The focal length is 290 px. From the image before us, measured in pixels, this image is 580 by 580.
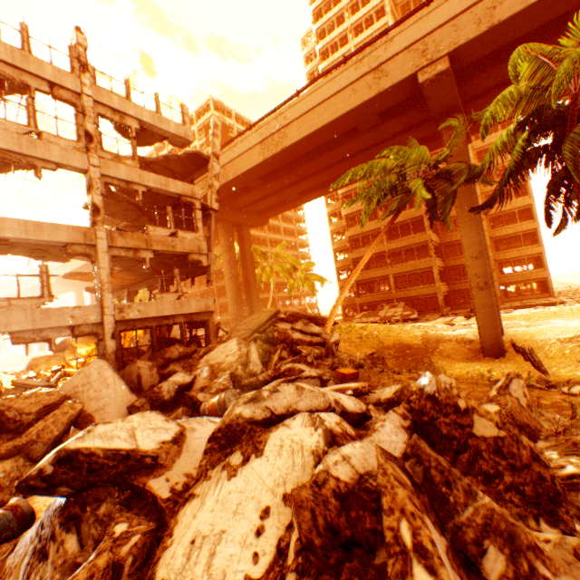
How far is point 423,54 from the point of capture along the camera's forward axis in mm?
16797

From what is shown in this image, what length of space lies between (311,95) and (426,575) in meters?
25.2

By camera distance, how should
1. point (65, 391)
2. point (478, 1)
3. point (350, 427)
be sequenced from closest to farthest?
point (350, 427) → point (65, 391) → point (478, 1)

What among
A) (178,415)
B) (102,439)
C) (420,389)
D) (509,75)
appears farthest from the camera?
(509,75)

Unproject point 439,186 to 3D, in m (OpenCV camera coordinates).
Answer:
(7.24, -5.01, 14.00)

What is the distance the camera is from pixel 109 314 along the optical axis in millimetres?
11156

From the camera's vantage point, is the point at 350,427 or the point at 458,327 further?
the point at 458,327

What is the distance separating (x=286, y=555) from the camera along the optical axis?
1955 mm

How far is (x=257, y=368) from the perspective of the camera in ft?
30.0

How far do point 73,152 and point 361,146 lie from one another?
2083 centimetres

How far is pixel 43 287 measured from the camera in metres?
9.88

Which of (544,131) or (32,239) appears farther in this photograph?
(544,131)

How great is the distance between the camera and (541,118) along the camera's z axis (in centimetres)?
1080

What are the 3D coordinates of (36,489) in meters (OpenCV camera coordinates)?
(-2.84, 2.24, 3.25)

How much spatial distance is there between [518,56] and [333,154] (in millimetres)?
16942

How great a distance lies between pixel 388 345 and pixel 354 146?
16618 millimetres

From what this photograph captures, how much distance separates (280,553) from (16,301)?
449 inches

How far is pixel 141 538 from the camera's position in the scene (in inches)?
112

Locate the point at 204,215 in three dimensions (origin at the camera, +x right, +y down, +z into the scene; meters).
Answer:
(-4.96, -4.33, 16.81)

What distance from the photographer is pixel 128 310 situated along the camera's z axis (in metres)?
11.8

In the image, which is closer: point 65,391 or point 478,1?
point 65,391

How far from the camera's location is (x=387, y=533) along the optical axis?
1.52m

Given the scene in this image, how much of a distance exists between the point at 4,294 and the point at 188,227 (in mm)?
77161
